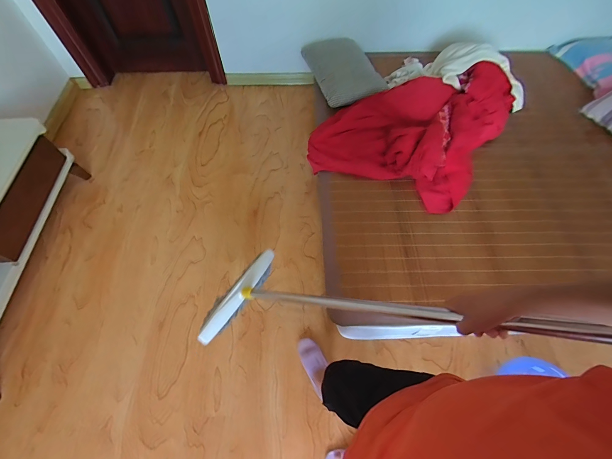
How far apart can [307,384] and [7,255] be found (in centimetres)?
134.7

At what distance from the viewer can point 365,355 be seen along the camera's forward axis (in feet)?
4.12

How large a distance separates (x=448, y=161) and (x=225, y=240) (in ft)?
3.80

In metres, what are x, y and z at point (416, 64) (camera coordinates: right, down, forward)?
(0.649, -0.975, 1.700)

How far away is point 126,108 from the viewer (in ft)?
6.62

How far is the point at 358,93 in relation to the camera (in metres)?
1.54

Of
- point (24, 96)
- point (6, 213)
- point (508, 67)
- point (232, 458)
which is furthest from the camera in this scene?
point (24, 96)

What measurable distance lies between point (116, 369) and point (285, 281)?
0.79 meters

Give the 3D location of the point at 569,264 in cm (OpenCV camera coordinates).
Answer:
(118.4, 16.0, 129.9)

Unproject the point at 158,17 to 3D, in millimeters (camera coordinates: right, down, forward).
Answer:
(-934, -1347, 1831)

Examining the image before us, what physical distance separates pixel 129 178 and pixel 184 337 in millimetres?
1006

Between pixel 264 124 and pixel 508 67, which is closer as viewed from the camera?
pixel 508 67

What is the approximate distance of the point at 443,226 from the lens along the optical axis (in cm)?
128.7

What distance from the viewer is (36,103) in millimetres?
1749

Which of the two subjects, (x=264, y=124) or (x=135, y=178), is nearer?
(x=135, y=178)

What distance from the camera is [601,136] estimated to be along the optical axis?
1.79 m

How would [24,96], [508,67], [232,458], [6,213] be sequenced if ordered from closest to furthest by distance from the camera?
[232,458], [6,213], [508,67], [24,96]

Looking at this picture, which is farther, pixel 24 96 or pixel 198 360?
pixel 24 96

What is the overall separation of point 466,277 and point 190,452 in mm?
1238

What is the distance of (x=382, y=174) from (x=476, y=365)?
0.97 metres

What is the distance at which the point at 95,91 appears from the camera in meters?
2.04

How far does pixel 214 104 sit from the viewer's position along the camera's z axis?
6.421ft

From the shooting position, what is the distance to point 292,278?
139.2cm
